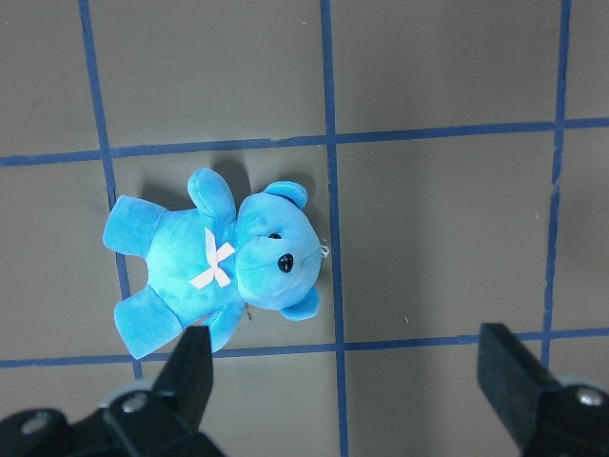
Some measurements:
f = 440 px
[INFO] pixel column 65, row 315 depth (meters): 0.487
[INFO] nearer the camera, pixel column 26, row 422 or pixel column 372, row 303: pixel column 26, row 422
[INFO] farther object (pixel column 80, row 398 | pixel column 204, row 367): pixel column 80, row 398
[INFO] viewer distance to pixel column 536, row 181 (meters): 0.469
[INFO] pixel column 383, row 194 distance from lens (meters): 0.469
